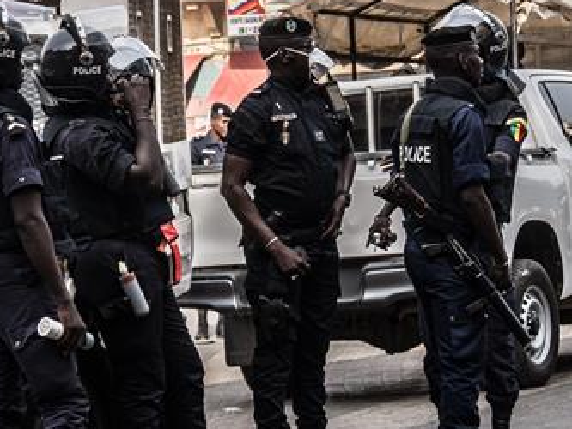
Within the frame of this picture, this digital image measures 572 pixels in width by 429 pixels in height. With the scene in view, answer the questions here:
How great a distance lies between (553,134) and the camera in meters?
14.5

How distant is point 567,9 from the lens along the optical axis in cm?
2115

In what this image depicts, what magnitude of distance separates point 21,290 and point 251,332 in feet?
16.1

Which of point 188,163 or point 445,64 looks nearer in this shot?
point 445,64

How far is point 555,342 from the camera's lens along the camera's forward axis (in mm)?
14188

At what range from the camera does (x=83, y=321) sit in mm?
7779

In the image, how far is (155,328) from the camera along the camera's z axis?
8254mm

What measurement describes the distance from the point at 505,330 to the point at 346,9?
10999 millimetres

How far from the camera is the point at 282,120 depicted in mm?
9085

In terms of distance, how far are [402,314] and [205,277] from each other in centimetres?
125

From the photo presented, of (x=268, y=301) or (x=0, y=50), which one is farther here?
(x=268, y=301)

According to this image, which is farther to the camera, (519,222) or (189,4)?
(189,4)

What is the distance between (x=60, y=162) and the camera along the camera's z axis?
8.19 metres

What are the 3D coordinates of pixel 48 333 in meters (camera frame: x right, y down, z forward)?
(-0.79, 0.40, 7.43)

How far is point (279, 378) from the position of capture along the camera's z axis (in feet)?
30.0

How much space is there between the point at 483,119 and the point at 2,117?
240 cm

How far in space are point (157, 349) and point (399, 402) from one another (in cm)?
571

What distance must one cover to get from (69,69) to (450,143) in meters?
1.70

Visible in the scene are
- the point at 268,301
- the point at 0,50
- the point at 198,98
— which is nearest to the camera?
the point at 0,50

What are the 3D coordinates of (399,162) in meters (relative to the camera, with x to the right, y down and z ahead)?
(0.47, -0.22, 9.28)

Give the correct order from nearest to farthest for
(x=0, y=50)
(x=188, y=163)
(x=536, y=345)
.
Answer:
(x=0, y=50)
(x=188, y=163)
(x=536, y=345)

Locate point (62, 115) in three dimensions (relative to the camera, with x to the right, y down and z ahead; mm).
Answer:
(-832, -368, 8266)

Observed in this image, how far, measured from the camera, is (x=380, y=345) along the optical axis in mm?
13793
